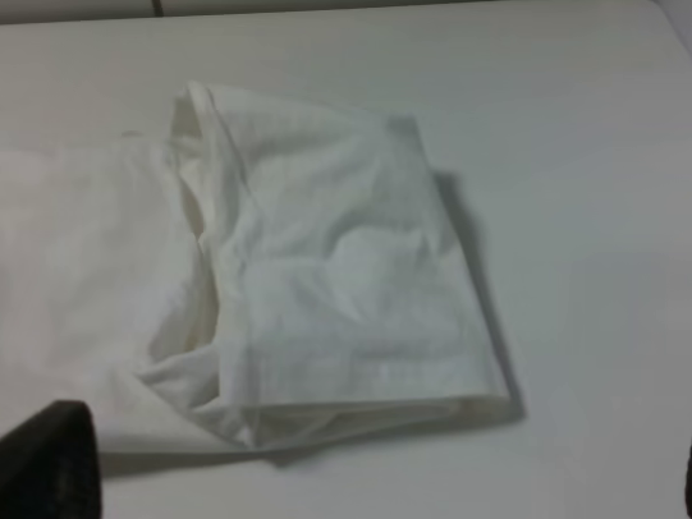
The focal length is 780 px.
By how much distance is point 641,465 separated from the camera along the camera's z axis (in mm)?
397

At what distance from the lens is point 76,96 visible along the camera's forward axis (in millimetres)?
613

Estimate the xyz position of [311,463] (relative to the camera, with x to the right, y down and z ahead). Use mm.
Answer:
(-18, 105, 402)

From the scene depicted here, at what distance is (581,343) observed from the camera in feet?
1.47

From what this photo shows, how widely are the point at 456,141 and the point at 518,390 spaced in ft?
0.70

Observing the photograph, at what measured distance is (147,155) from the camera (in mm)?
551

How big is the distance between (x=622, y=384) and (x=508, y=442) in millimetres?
76

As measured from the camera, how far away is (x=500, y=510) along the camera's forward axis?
38.4cm

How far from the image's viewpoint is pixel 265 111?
1.572ft

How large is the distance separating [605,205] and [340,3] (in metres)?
0.34

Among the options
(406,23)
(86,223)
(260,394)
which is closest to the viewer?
(260,394)

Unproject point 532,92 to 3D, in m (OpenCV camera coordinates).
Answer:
(0.146, -0.130, 0.605)

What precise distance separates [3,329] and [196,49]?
299mm

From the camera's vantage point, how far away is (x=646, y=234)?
50.3 cm

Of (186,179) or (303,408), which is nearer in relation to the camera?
(303,408)

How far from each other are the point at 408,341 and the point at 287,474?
92mm

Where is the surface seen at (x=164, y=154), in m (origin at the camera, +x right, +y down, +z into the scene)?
(-0.127, -0.074, 0.552)

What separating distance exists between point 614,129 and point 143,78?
0.37 meters

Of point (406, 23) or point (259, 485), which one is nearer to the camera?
point (259, 485)

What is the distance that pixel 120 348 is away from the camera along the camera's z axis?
0.45 meters

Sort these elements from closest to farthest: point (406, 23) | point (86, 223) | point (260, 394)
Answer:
point (260, 394) < point (86, 223) < point (406, 23)

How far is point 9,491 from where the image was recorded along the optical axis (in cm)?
9.8

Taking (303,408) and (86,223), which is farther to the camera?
(86,223)
